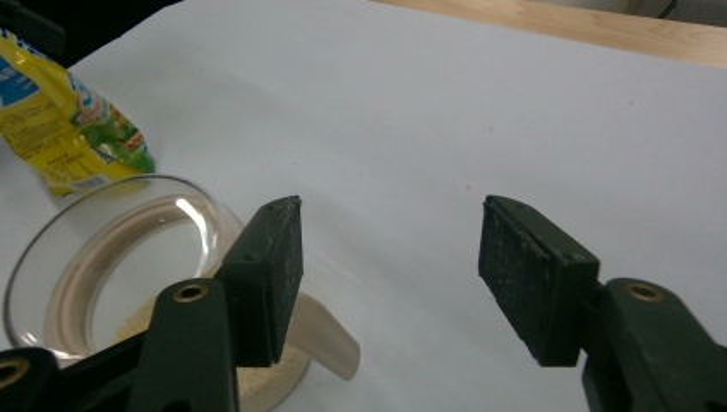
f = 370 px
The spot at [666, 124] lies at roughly 25 cm from the camera.
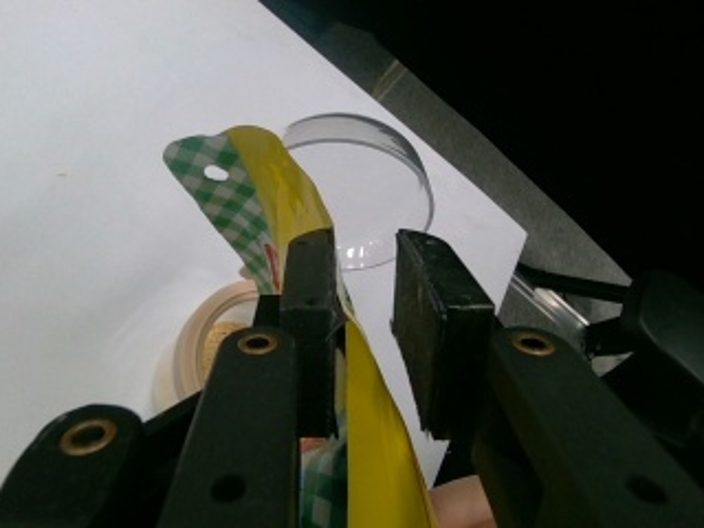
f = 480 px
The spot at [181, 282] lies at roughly 30 cm from the camera.
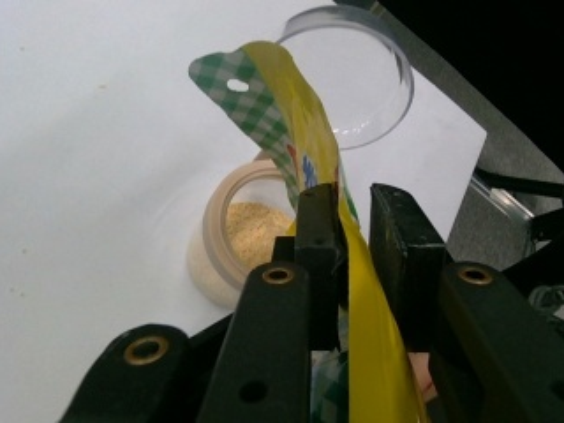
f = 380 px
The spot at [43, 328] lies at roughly 24 cm from the camera.
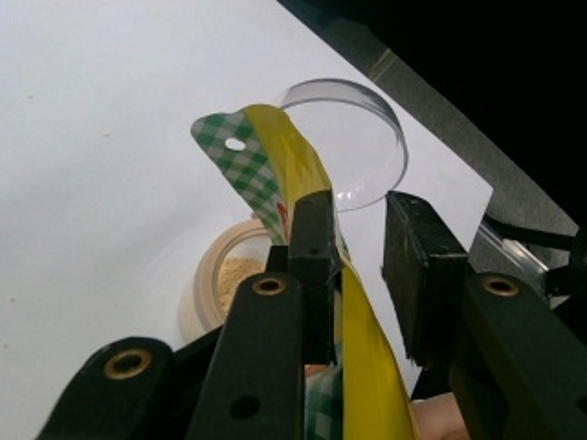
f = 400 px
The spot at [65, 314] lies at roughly 26 cm from the camera.
